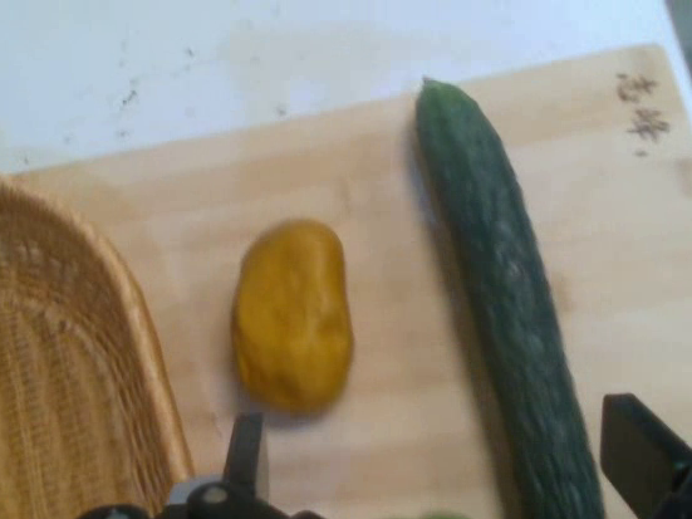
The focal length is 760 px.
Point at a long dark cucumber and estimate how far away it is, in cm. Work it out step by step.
Position in the image: (508, 302)
Opposite edges: (476, 325), (553, 302)
Apparent size = sqrt((553 - 476)**2 + (325 - 302)**2) = 80 px
Real size ~ 3.7 cm
Depth = focal length * real size / apparent size = 760 * 3.7 / 80 = 35.1 cm
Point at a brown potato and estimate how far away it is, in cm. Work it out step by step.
Position in the image: (291, 317)
Opposite edges: (280, 224), (300, 417)
Apparent size = sqrt((300 - 280)**2 + (417 - 224)**2) = 194 px
Real size ~ 9.6 cm
Depth = focal length * real size / apparent size = 760 * 9.6 / 194 = 37.6 cm
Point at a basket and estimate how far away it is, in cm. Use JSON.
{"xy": [1, 377], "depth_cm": 41.6}
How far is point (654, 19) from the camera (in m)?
0.432
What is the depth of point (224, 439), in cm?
39.5
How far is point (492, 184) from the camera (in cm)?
36.8
